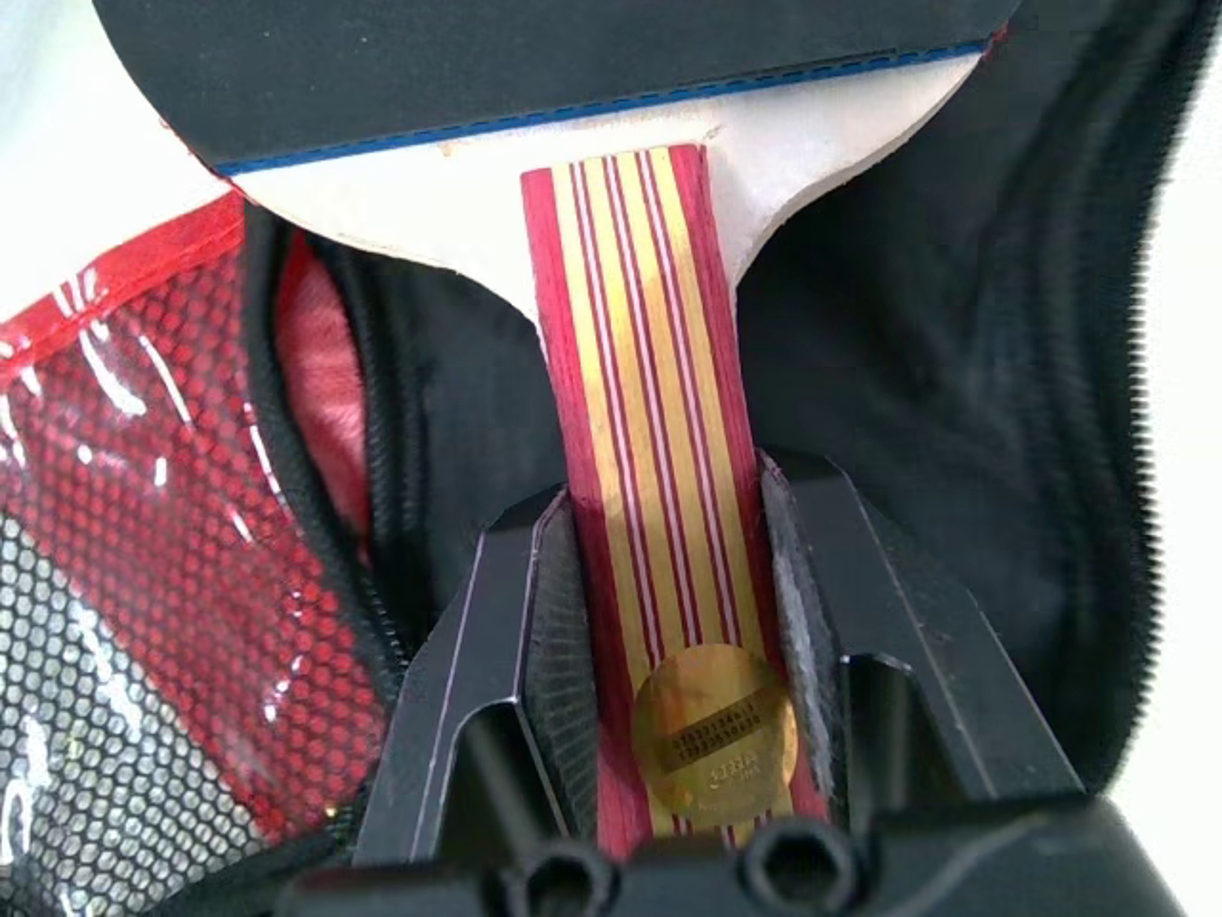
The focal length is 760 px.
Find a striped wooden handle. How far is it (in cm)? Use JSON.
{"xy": [631, 277], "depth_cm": 9.4}
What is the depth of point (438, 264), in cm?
10.3
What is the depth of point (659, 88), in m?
0.098
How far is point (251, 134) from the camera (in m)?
0.101
